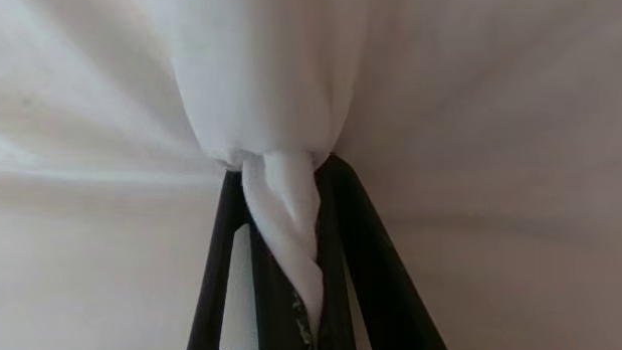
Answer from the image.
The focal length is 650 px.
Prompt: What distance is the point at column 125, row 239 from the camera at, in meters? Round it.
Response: About 0.26 m.

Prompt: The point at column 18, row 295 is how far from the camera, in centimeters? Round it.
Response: About 29 cm.

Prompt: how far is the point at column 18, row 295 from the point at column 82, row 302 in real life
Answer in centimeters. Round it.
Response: About 4 cm.

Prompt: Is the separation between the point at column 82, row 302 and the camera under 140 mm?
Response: No.

